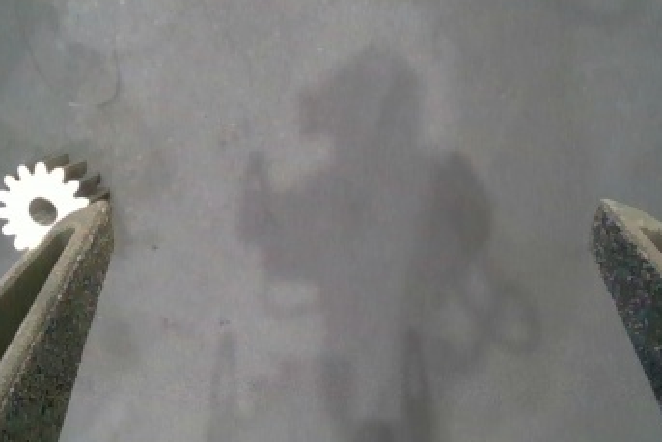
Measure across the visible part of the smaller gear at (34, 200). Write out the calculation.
Real size: about 5.2 cm
Edge pixels: (3, 224), (86, 163)
Apparent size = sqrt((86 - 3)^2 + (224 - 163)^2) = 103 px
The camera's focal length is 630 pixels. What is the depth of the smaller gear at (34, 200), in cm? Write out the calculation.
Depth = focal length * real size / apparent size = 630 * 5.2 / 103 = 31.8 cm
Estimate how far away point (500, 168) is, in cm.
32.3
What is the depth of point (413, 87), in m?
0.316
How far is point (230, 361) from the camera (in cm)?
36.7
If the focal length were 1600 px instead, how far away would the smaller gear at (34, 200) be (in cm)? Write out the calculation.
Depth = focal length * real size / apparent size = 1600 * 5.2 / 103 = 80.8 cm
